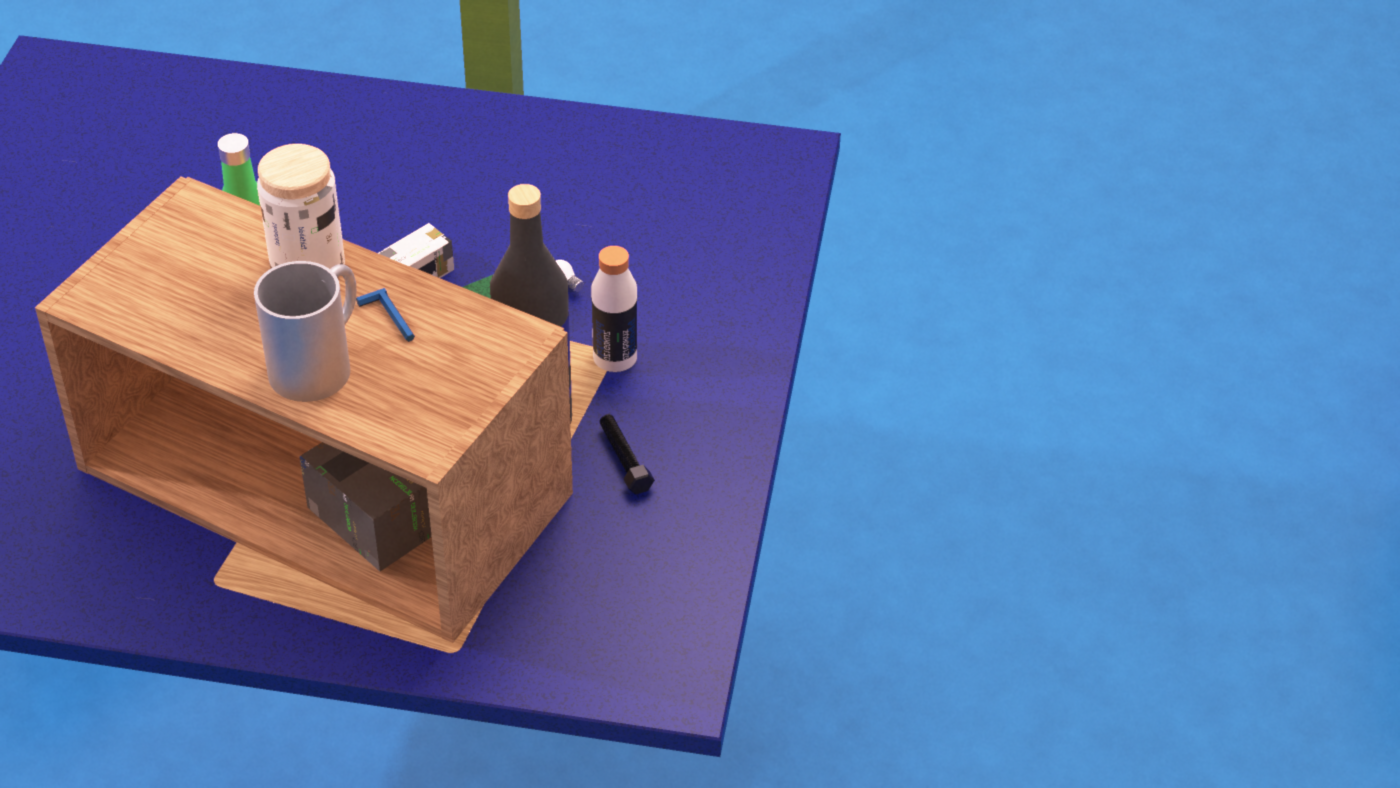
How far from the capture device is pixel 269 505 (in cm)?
223.4

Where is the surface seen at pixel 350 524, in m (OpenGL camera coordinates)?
(-0.335, -0.125, -2.170)

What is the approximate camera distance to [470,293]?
2.144 meters

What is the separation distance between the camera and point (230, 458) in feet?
7.470

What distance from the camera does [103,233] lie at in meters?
2.528

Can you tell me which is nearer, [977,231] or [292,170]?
[292,170]

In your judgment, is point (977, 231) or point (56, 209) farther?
point (977, 231)

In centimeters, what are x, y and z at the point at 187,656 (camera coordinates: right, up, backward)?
(-47.9, -24.5, -211.7)

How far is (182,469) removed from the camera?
7.432 feet

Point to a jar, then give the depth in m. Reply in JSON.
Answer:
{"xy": [300, 207], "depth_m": 2.065}

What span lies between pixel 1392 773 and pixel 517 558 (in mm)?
1543

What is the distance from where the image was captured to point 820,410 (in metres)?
3.642

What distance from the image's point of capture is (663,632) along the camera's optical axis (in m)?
2.147

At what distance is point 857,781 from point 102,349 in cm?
135.3

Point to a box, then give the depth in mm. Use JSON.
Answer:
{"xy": [365, 504], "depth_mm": 2136}

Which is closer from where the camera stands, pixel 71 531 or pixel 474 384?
pixel 474 384

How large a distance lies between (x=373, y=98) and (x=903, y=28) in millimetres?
1865

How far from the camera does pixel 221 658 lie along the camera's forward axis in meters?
2.116

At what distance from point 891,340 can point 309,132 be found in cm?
136.3
